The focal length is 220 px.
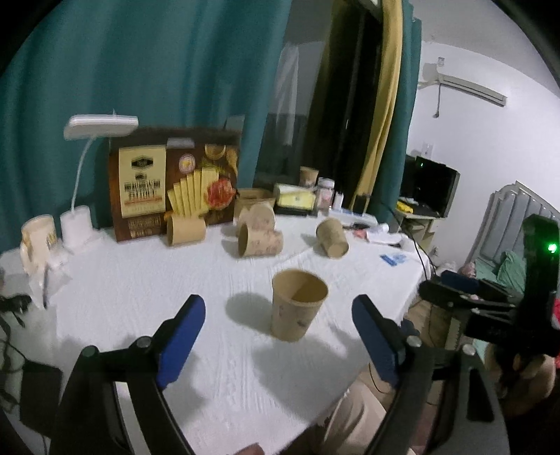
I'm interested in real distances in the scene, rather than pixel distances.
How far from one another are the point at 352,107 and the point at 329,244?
3.547ft

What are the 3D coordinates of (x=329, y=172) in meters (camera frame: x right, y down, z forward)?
(0.336, -0.429, 1.308)

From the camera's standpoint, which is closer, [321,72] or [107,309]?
[107,309]

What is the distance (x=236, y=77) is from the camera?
483 millimetres

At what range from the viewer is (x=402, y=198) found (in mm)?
1532

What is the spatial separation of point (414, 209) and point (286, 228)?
1219 millimetres

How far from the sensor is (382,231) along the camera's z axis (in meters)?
0.678

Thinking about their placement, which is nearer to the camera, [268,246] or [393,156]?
[268,246]

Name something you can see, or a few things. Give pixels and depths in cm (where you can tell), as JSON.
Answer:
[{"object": "table", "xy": [140, 280], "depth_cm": 32.5}, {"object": "paper cup", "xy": [298, 305], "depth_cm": 23.6}, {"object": "white desk lamp", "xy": [95, 130]}, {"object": "brown printed box", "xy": [175, 182], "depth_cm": 44.8}]

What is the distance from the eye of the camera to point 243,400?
189 mm

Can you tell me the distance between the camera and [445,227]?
1.642 meters

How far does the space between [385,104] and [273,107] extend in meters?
0.841

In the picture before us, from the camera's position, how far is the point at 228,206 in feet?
1.889

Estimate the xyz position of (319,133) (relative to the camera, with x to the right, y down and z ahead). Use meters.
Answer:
(0.278, -0.696, 1.278)

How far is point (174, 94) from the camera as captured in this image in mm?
427

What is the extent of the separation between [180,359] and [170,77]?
0.614m

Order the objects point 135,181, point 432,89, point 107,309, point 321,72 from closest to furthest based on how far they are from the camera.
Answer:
point 107,309 < point 135,181 < point 321,72 < point 432,89

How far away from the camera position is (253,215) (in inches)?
20.25
